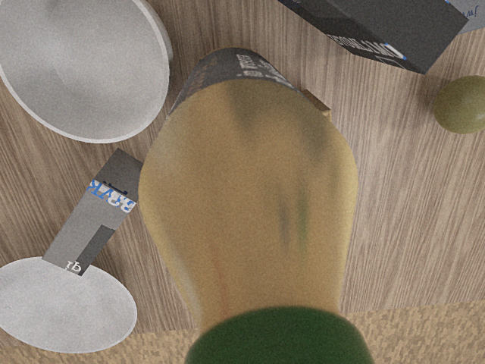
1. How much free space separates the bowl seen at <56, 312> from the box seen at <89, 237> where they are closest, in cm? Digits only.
0.6
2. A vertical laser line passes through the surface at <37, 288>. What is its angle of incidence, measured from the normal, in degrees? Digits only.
40
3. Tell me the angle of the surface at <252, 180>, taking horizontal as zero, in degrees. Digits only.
63
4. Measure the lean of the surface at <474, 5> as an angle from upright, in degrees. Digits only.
90
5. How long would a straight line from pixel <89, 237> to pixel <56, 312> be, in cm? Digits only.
15.0
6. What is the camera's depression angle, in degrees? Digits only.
61
